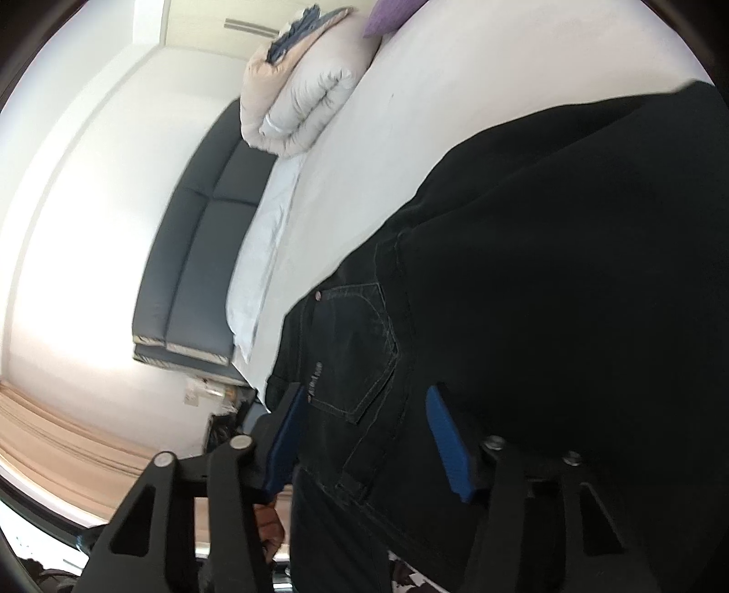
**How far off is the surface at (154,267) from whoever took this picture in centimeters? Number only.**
124.1

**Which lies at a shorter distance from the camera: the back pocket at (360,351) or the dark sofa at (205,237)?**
back pocket

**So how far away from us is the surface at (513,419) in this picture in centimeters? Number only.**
10.5

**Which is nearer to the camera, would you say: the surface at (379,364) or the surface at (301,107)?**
surface at (379,364)

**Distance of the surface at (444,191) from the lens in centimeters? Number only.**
18.1

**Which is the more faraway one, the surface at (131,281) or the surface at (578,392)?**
surface at (131,281)

